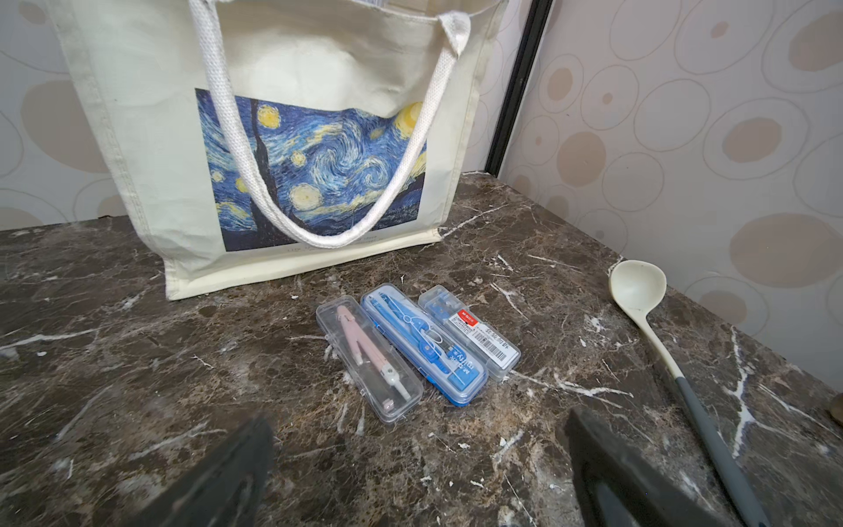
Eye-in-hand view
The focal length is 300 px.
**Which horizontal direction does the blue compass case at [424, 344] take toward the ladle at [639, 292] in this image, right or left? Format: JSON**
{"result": "right"}

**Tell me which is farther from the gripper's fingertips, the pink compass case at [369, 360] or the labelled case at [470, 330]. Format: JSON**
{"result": "labelled case"}

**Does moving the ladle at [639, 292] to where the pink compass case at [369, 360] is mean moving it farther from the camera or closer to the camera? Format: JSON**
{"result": "closer"}

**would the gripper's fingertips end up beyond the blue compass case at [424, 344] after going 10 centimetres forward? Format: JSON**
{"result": false}

